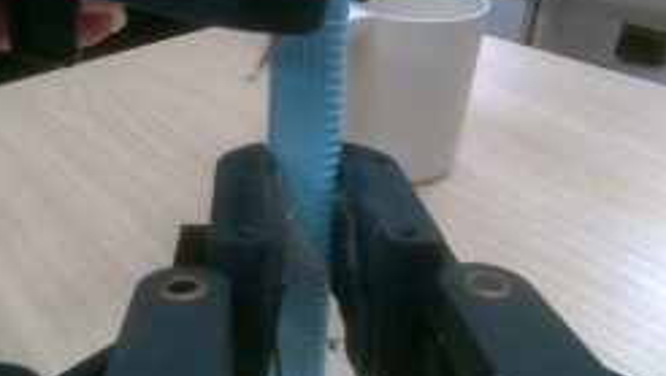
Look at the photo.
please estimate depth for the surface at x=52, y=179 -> The depth is 325 mm.
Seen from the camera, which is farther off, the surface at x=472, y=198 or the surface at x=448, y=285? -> The surface at x=472, y=198.
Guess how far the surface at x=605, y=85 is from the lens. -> It's about 468 mm away.
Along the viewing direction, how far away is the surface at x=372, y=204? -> 78 mm.
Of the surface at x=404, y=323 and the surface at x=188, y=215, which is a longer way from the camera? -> The farther one is the surface at x=188, y=215.
